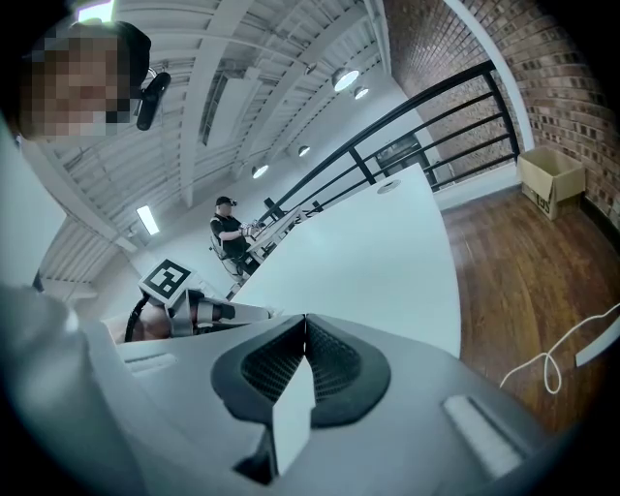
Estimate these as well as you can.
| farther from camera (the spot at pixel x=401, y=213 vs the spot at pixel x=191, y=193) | The spot at pixel x=191, y=193. |
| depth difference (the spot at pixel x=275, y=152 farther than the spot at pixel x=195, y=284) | 1.82 m. |
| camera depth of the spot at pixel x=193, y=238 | 3.33 m. |
